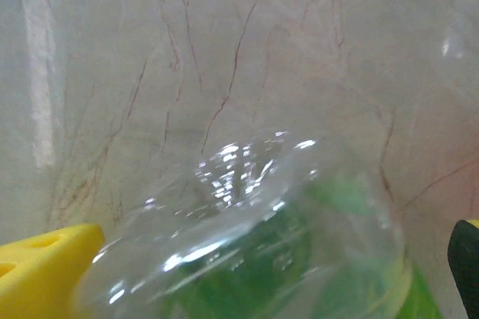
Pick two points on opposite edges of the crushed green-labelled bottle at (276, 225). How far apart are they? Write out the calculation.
True size ≈ 8.4 cm
Endpoints: (123, 225), (398, 225)
Size in pixels = 398 - 123 = 275 px
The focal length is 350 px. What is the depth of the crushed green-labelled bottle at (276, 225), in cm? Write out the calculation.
Distance = focal length × true size / size in pixels = 350 × 8.4 / 275 = 10.7 cm
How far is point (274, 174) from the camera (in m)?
0.10
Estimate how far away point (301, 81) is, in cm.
9.9
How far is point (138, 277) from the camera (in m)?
0.10
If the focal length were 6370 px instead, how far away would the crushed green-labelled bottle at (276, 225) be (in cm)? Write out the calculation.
Distance = focal length × true size / size in pixels = 6370 × 8.4 / 275 = 194.6 cm
